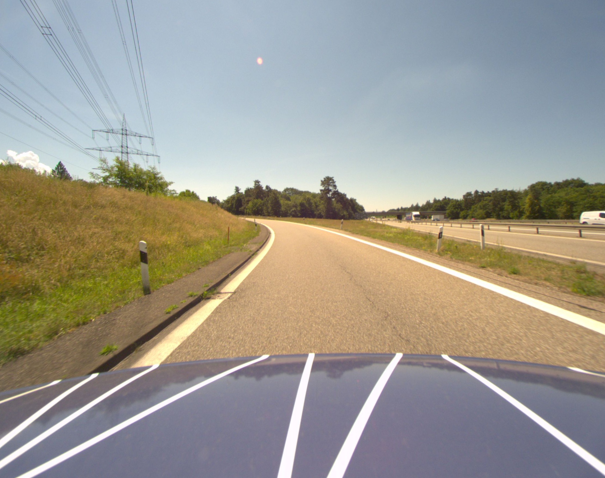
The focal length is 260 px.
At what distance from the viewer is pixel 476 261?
802cm

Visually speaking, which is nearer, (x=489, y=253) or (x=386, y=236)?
(x=489, y=253)

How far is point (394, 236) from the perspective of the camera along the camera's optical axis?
18.7 m

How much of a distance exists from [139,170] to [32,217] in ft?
73.1

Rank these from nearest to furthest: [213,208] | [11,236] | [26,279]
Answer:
1. [26,279]
2. [11,236]
3. [213,208]

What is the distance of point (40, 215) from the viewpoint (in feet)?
27.0

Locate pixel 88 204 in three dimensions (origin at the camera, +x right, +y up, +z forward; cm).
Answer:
(-896, 147, 1120)

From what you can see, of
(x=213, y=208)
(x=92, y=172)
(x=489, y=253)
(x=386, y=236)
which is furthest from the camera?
(x=213, y=208)

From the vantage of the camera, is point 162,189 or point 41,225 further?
point 162,189

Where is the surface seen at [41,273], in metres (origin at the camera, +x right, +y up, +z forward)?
(-5.71, -0.73, 5.98)

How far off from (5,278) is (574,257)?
1516 centimetres

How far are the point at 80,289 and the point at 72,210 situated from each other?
6.34 m

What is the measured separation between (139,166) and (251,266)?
24589mm

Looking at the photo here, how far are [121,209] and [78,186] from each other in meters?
1.95

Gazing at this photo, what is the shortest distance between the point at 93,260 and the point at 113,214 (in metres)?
5.75

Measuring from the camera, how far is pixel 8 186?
8832 millimetres

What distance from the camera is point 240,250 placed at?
14.1 meters

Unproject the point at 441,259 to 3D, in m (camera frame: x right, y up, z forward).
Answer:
(4.81, -0.71, 8.81)

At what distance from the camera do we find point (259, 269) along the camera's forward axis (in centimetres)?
896

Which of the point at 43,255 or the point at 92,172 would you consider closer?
the point at 43,255

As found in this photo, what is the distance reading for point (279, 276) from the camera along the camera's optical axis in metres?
7.60

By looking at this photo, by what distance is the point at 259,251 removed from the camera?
13.3 m

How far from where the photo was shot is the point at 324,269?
8231 mm
